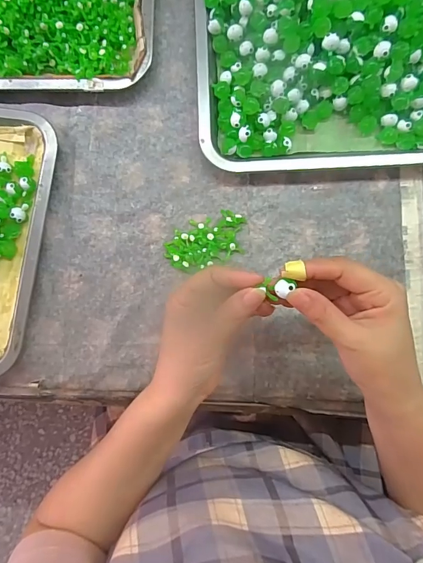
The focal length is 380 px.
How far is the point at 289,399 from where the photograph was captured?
37.0 cm

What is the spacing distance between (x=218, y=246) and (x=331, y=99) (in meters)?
0.18

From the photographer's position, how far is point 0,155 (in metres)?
0.35

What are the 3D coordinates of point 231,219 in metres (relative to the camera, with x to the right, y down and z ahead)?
(0.018, -0.061, 0.363)

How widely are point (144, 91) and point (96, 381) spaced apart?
0.971ft

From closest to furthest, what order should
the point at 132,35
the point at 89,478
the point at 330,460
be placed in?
the point at 89,478 → the point at 132,35 → the point at 330,460

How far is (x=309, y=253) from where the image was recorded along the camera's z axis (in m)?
0.37

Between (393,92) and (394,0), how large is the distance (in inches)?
2.90

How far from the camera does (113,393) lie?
0.37 m

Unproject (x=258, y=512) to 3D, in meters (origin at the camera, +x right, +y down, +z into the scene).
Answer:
(0.031, 0.160, 0.279)

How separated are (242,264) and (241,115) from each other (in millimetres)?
142

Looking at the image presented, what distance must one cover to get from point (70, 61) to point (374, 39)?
0.939 ft

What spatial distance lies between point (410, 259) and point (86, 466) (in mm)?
349

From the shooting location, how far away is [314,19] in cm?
32.9

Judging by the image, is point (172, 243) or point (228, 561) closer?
point (228, 561)

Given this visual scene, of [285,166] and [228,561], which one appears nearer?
[228,561]

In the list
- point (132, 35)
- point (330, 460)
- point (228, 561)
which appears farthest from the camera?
point (330, 460)

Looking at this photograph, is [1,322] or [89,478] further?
[1,322]

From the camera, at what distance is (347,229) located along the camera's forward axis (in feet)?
1.22

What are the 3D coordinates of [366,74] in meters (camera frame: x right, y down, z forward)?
(0.141, -0.192, 0.344)

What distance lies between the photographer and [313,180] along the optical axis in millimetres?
376

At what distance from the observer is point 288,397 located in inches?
14.55

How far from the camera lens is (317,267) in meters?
0.26
